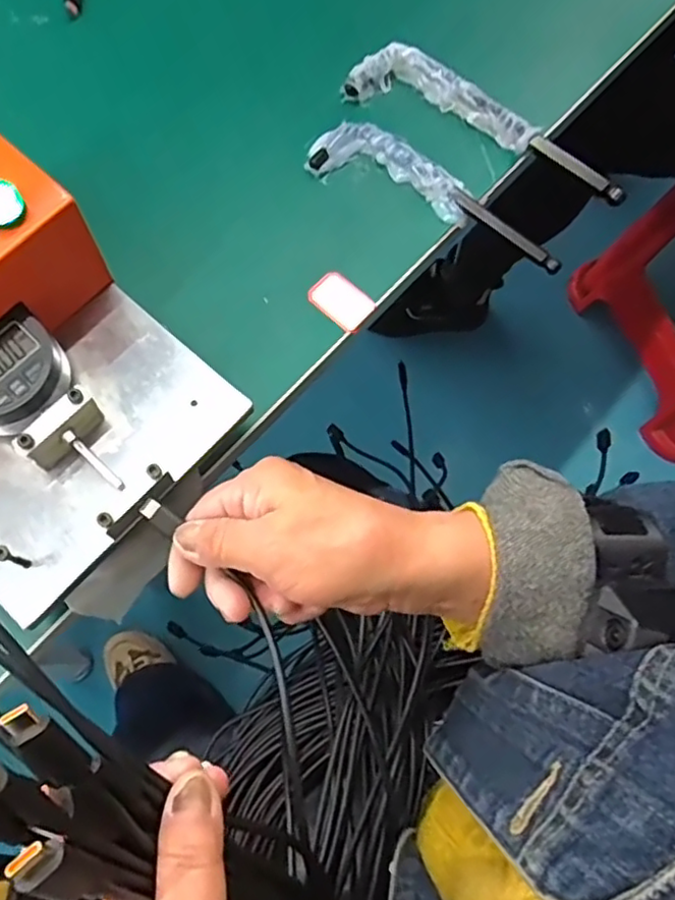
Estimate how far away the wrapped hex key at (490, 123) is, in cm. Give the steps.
Edge pixels: (344, 83), (625, 195)
Real size ≈ 18.5 cm
Apparent size = √((625 - 344)² + (195 - 83)²) = 302 px
Focal length ≈ 650 px
Distance from the camera = focal length × real size / apparent size = 650 × 18.5 / 302 = 39.8 cm
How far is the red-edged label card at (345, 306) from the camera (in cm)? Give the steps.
Edge pixels: (318, 281), (365, 321)
Real size ≈ 3.5 cm
Apparent size = √((365 - 318)² + (321 - 281)²) = 62 px
Distance from the camera = focal length × real size / apparent size = 650 × 3.5 / 62 = 36.7 cm
